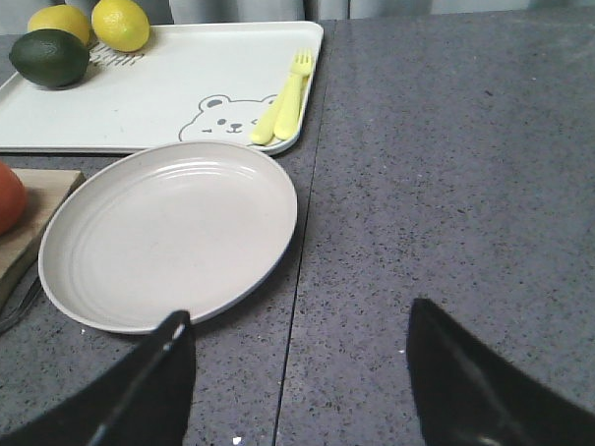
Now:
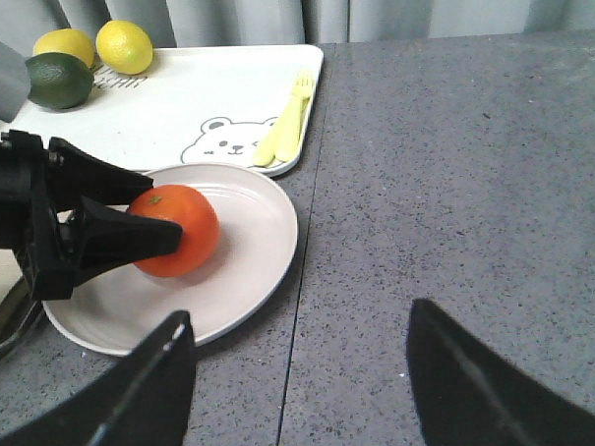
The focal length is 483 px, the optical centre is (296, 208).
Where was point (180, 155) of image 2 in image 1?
[178, 133]
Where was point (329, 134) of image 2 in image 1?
[330, 112]
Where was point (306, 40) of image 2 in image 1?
[306, 17]
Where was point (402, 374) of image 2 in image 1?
[402, 351]
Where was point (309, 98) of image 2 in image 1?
[309, 76]
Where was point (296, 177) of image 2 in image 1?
[296, 155]
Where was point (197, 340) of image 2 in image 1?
[195, 317]
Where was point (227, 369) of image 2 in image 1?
[227, 346]
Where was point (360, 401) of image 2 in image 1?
[360, 377]
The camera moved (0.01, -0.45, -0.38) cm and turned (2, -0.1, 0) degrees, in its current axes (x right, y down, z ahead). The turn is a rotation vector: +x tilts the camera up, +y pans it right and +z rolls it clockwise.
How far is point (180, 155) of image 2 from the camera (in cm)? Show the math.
Match in image 1: (178, 133)
Lens distortion: small
Corrected for the turn = (178, 133) rotated by (-2, 0.1, 0) degrees = (179, 150)
Disparity in y = 150 − 155 = -5 px, too small to triangulate
Depth ≈ 50.7 cm
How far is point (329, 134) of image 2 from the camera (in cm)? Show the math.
Match in image 1: (330, 112)
Lens distortion: small
Corrected for the turn = (330, 112) rotated by (-2, 0.1, 0) degrees = (331, 129)
Disparity in y = 129 − 134 = -5 px, too small to triangulate
Depth ≈ 51.2 cm
